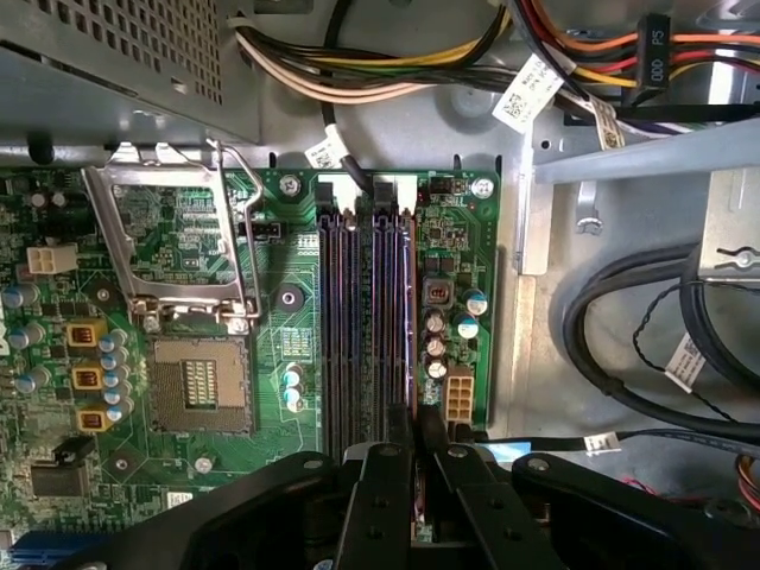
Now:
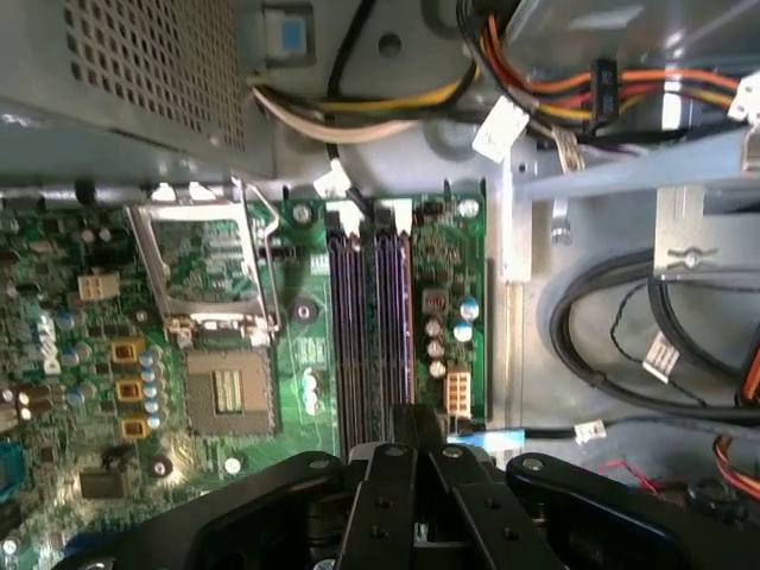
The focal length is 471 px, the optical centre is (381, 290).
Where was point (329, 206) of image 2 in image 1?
[322, 177]
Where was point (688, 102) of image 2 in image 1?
[742, 73]
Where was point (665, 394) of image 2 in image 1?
[687, 407]
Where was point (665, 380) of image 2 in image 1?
[688, 391]
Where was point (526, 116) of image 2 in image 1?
[559, 81]
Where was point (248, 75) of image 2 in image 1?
[230, 16]
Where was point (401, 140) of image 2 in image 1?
[408, 106]
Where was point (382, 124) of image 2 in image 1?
[388, 84]
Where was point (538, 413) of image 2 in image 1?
[544, 421]
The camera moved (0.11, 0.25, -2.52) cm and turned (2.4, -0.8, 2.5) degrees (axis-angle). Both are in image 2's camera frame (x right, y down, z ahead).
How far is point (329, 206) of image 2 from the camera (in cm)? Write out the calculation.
In image 1: (322, 177)
Lens distortion: small
Corrected for the turn = (322, 177) rotated by (-2.4, 0.8, -2.5) degrees = (325, 200)
Disparity in y = 200 - 206 = -6 px, too small to triangulate
Depth ≈ 19.8 cm
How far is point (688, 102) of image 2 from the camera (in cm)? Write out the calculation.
In image 1: (742, 73)
Lens distortion: small
Corrected for the turn = (742, 73) rotated by (-2.4, 0.8, -2.5) degrees = (736, 79)
Disparity in x = 736 - 688 = 48 px
Pixels from centre = 736 - 381 = 355 px
Depth = (focal length * move right - pixels from centre * move ahead) / disparity = (471 * 0.11 - 355 * (-2.52)) / 48 = (51.81 - (-894.6)) / 48 = 946.41 / 48 = 19.7 cm
